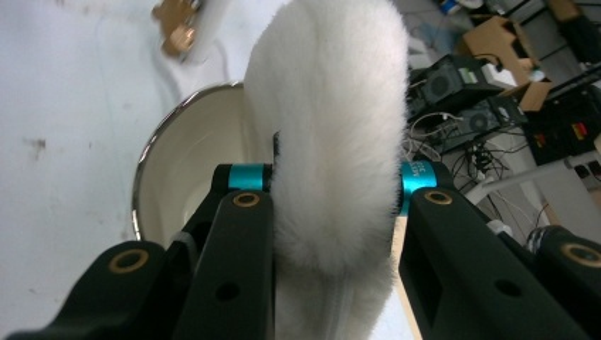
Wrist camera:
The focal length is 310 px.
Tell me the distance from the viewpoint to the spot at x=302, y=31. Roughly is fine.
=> Approximately 9 cm.
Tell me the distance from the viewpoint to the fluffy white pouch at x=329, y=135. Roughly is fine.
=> Approximately 8 cm.
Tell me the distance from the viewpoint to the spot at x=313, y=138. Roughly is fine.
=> Approximately 8 cm.
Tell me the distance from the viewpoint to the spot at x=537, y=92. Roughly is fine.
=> Approximately 204 cm.
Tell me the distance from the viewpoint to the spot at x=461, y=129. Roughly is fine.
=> Approximately 145 cm.
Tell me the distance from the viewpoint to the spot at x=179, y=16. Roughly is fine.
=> Approximately 21 cm.
